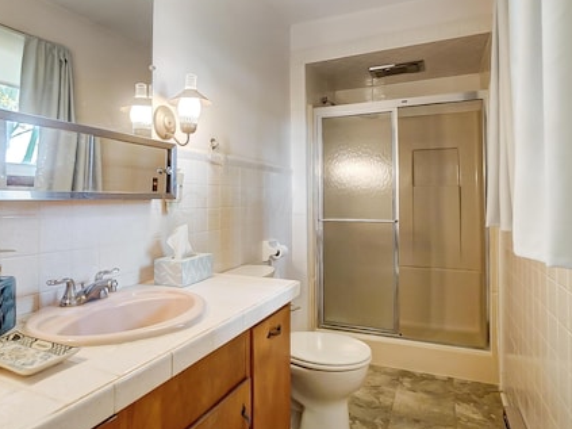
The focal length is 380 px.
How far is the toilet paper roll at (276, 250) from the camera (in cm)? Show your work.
Edges: (261, 250), (287, 250)
Real size ~ 15.9 cm
Size in pixels = 287 - 261 = 26 px
Depth = focal length * real size / size in pixels = 380 * 15.9 / 26 = 232.4 cm
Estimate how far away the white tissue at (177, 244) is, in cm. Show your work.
Edges: (179, 225), (179, 259)
Real size ~ 13.3 cm
Size in pixels = 259 - 225 = 34 px
Depth = focal length * real size / size in pixels = 380 * 13.3 / 34 = 148.6 cm
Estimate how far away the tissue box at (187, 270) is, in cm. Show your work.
Edges: (153, 274), (213, 268)
Real size ~ 22.4 cm
Size in pixels = sqrt((213 - 153)**2 + (274 - 268)**2) = 60 px
Depth = focal length * real size / size in pixels = 380 * 22.4 / 60 = 141.9 cm
